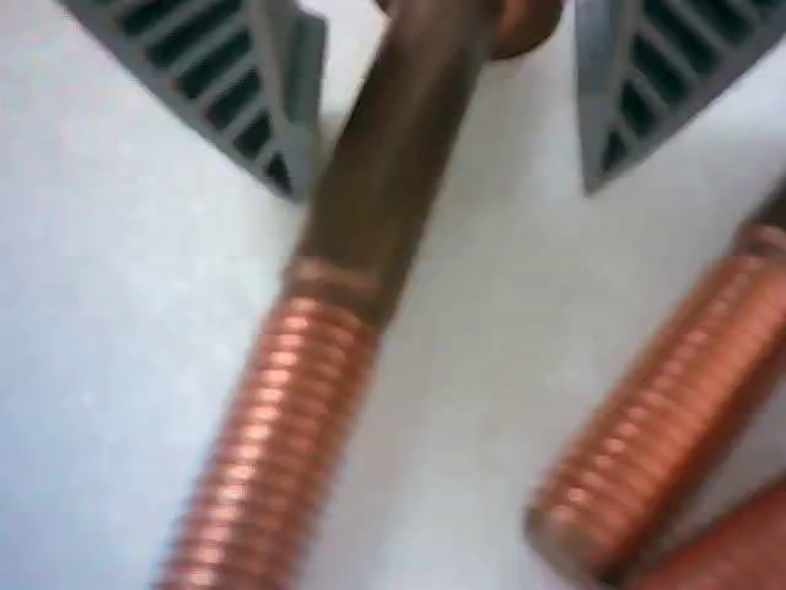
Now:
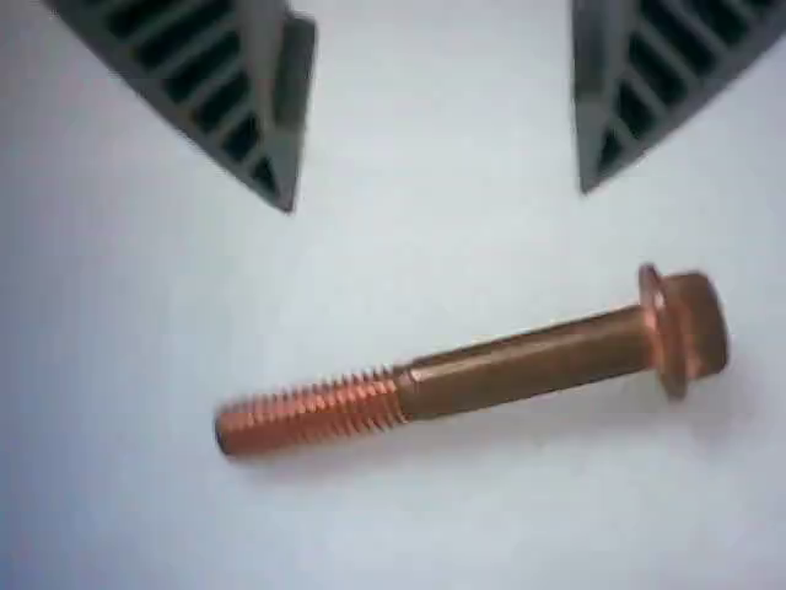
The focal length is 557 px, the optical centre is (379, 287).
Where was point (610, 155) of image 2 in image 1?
on the gripper
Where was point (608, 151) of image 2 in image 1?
on the gripper
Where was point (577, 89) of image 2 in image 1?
on the gripper
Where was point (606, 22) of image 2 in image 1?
on the gripper
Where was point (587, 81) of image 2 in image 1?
on the gripper
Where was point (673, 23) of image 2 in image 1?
on the gripper
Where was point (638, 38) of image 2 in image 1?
on the gripper
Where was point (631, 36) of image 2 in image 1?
on the gripper
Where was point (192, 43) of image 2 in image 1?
on the gripper
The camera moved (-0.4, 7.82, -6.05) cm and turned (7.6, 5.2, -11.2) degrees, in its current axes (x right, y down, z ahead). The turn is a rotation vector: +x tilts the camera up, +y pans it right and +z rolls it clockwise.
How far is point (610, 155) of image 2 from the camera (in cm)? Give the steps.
Same point in image 1: it moves with the camera, so can't triangulate
Depth ≈ 9.9 cm
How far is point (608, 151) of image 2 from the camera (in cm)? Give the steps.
Same point in image 1: it moves with the camera, so can't triangulate
Depth ≈ 9.9 cm
